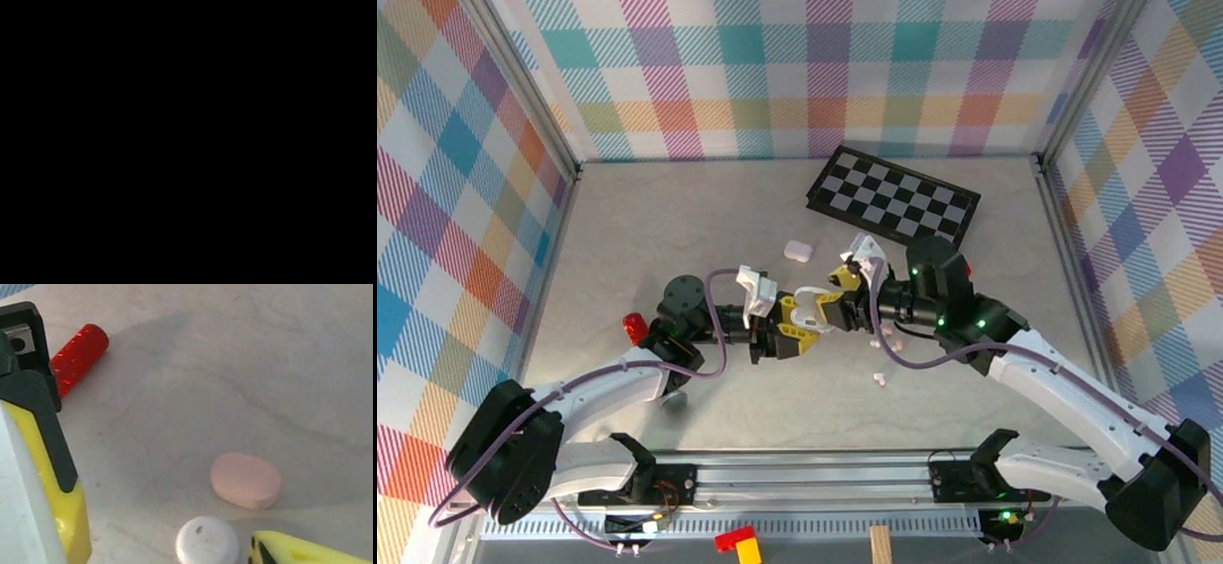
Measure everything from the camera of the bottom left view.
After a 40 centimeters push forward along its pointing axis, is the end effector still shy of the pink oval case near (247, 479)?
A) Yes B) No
B)
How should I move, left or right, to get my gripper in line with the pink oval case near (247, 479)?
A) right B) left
A)
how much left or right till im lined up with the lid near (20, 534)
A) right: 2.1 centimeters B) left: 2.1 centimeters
B)
